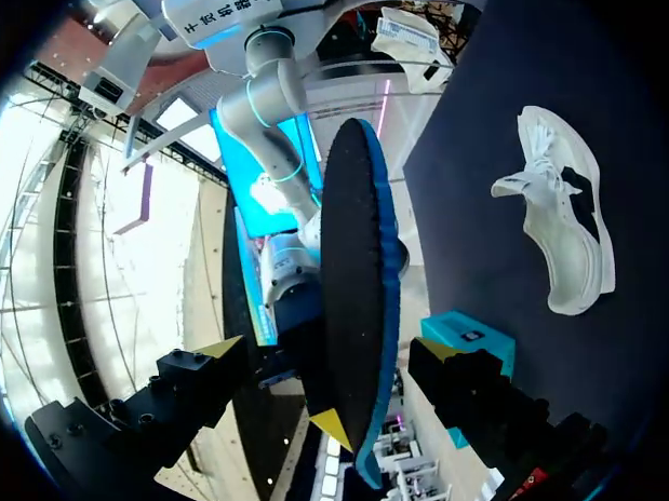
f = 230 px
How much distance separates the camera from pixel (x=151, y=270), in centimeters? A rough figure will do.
roughly 371 cm

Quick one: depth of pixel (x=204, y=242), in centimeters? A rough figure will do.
roughly 535 cm

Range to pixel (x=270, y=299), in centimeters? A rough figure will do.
roughly 27 cm

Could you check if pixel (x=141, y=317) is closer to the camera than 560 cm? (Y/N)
Y

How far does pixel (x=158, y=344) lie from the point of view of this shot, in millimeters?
roughly 3543 mm

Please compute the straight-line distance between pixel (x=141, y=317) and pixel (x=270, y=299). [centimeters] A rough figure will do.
roughly 505 cm

